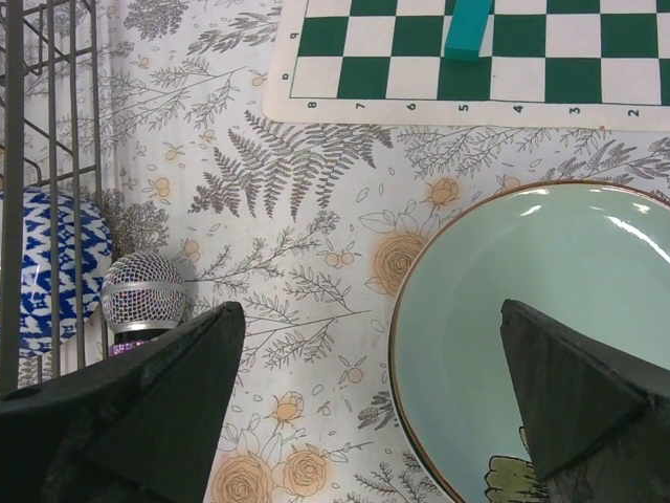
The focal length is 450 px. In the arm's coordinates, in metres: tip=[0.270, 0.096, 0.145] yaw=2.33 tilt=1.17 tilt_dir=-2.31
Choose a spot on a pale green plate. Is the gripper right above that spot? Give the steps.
Pale green plate: pixel (596, 314)
Where the gripper would land: (407, 344)
Gap right in the image ≈ 0.111 m
Gap up in the image ≈ 0.018 m
Image right, in the arm's axes = (cos(yaw), sin(yaw)) = (cos(2.33), sin(2.33)) = (-0.688, 0.725)
Image up, in the arm's axes = (-sin(yaw), cos(yaw)) = (-0.725, -0.688)
Move = gap right · image right + gap up · image up = 0.111 · (-0.688, 0.725) + 0.018 · (-0.725, -0.688) = (-0.089, 0.068) m
Goal = tip + move = (0.270, 0.096) + (-0.089, 0.068) = (0.181, 0.164) m
Distance to move = √((-0.089)² + 0.068²) = 0.112 m
Lined up (within 0.02 m)? 0.112 ≥ 0.02, so no
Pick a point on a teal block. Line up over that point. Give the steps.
Teal block: pixel (469, 27)
Where the gripper would land: (407, 344)
Gap right in the image ≈ 0.049 m
Gap up in the image ≈ 0.223 m
Image right, in the arm's axes = (cos(yaw), sin(yaw)) = (cos(2.33), sin(2.33)) = (-0.688, 0.725)
Image up, in the arm's axes = (-sin(yaw), cos(yaw)) = (-0.725, -0.688)
Move = gap right · image right + gap up · image up = 0.049 · (-0.688, 0.725) + 0.223 · (-0.725, -0.688) = (-0.195, -0.118) m
Goal = tip + move = (0.270, 0.096) + (-0.195, -0.118) = (0.075, -0.022) m
Distance to move = √((-0.195)² + (-0.118)²) = 0.228 m
Lined up before the move (within 0.02 m)? 0.228 ≥ 0.02, so no
